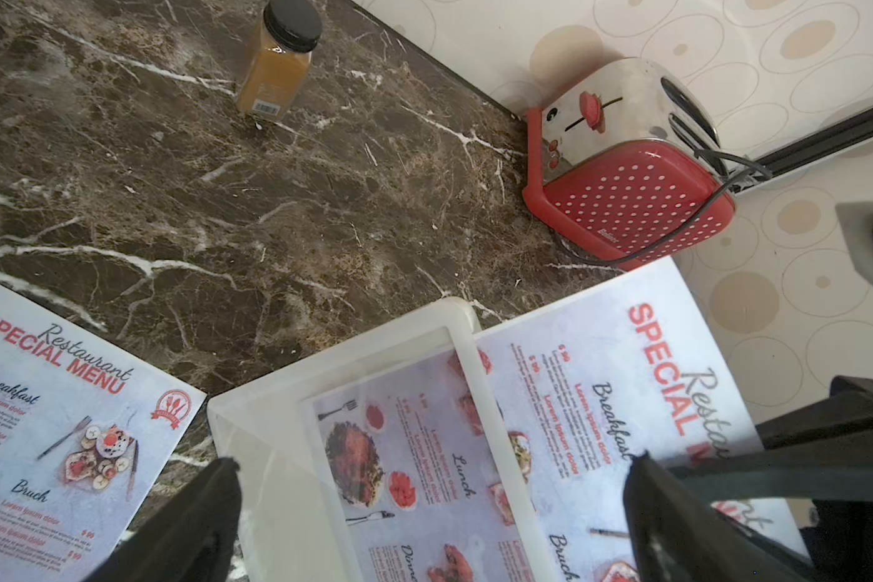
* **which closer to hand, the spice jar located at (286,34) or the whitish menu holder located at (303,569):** the whitish menu holder
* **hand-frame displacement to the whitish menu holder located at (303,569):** 7.2 cm to the left, 17.6 cm down, 7.4 cm forward
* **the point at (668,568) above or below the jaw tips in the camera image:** below
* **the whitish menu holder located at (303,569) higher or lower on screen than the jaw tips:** lower
